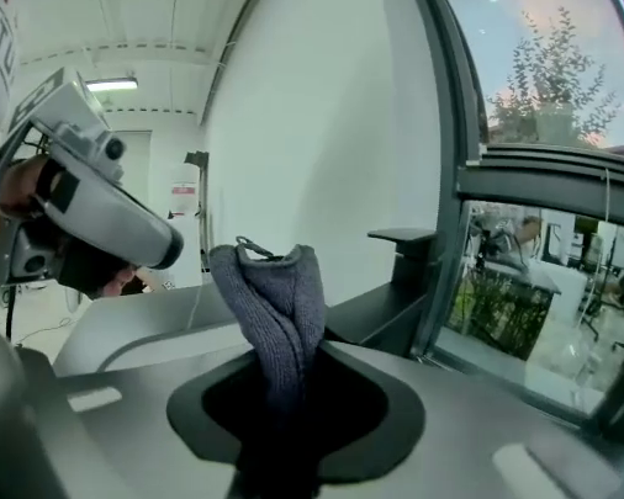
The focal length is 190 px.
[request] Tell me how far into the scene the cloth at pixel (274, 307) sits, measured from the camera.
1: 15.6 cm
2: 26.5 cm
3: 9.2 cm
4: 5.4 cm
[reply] 3
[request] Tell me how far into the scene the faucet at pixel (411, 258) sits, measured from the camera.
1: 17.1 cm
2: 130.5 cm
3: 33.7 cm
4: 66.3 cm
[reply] 1
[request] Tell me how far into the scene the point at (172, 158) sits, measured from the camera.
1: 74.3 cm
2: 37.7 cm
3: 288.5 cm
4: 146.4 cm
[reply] 3
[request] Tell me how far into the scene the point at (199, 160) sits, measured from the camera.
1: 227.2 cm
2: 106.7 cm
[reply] 1
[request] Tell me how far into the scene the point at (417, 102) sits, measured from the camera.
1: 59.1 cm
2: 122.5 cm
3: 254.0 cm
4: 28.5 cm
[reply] 4
